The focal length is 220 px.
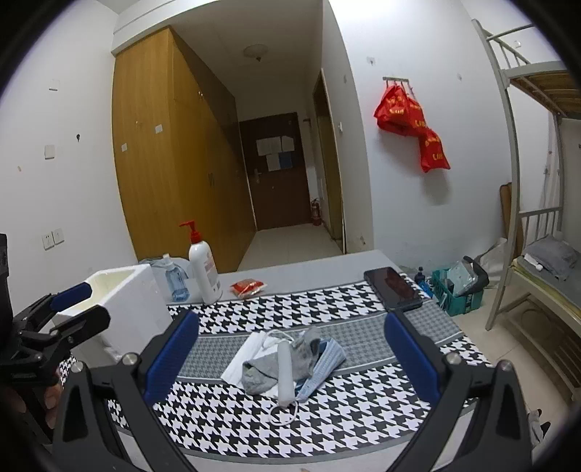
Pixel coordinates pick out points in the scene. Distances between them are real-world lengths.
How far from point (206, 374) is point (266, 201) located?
3.805 m

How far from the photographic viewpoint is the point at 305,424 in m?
0.201

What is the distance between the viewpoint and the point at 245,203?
11.395 feet

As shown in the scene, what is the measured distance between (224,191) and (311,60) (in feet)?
6.554

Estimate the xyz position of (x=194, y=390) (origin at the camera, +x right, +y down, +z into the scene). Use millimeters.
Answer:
(-146, 215, 261)

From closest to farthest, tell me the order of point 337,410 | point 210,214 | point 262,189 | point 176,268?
point 337,410 < point 176,268 < point 210,214 < point 262,189

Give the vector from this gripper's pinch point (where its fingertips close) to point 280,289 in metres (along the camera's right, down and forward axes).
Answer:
(-0.026, 0.064, 0.397)

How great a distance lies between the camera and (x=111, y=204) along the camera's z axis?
4.188ft

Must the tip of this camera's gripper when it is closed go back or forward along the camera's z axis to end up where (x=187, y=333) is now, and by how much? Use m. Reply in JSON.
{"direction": "back", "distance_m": 0.036}

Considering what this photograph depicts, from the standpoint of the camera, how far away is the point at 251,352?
33.1 cm

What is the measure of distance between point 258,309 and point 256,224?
3.705 metres

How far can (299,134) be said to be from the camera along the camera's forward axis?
139.58 inches

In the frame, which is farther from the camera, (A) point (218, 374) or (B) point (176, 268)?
(B) point (176, 268)

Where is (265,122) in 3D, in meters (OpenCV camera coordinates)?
(-0.447, -2.198, 3.464)

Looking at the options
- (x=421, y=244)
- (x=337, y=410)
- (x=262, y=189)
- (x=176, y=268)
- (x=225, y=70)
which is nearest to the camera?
(x=337, y=410)

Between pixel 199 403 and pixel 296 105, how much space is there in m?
4.139

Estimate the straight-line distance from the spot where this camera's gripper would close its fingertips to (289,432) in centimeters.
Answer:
18.9

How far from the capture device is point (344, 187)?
1.974 metres

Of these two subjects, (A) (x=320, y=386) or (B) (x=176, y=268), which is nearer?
(A) (x=320, y=386)

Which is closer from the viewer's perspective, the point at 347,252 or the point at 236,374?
the point at 236,374

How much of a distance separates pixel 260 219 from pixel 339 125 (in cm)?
263.7

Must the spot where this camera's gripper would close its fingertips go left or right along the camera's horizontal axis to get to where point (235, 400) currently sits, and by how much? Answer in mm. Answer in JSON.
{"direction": "left", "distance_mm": 77}

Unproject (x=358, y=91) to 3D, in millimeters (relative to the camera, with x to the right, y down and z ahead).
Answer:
(419, -964, 1088)

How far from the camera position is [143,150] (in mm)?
1276

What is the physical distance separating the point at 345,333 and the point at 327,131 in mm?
2706

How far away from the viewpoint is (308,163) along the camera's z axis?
12.201 ft

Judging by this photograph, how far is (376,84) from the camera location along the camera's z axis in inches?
41.79
